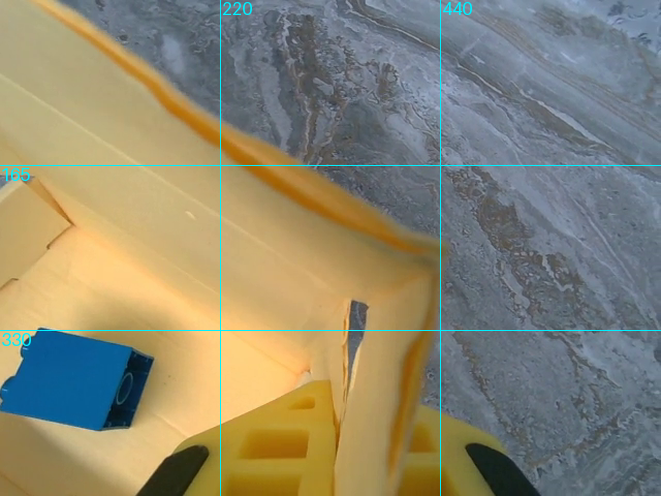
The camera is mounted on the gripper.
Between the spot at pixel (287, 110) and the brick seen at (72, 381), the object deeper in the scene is the spot at pixel (287, 110).
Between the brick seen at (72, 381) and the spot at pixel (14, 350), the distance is 5.3 centimetres.
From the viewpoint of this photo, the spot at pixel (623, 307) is 22.8 centimetres away.
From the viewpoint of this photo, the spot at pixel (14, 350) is 18.1 centimetres away.
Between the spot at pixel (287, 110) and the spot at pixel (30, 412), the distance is 19.7 centimetres.
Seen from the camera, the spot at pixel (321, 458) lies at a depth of 6.1 centimetres.
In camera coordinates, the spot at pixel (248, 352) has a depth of 19.1 centimetres.
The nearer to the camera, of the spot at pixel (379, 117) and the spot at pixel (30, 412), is the spot at pixel (30, 412).
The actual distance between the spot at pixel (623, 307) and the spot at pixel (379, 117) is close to 18.1 centimetres.
